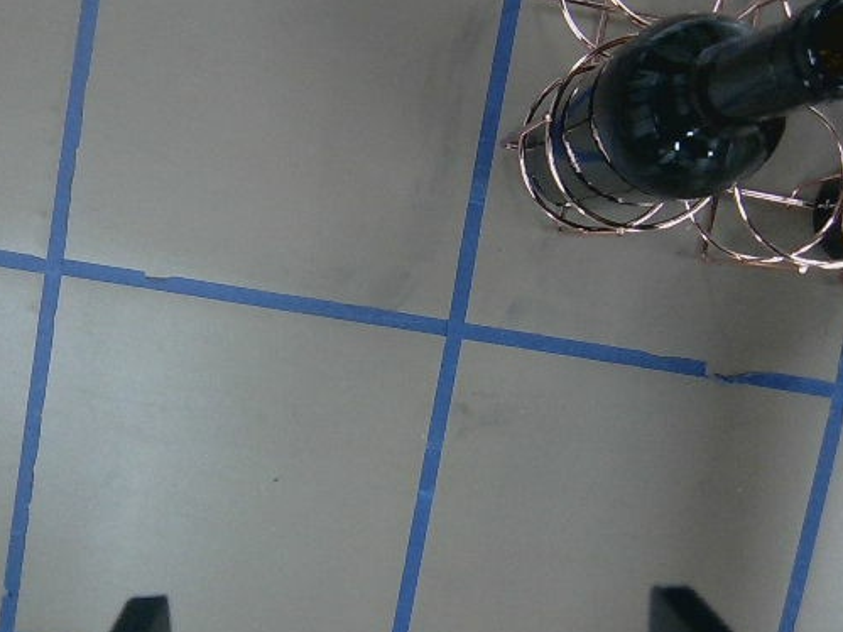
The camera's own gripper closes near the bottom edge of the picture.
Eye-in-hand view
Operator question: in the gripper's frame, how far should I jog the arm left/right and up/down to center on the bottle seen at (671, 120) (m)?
right: 0.108, up: 0.120

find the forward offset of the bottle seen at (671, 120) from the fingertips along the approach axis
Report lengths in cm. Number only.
14.1

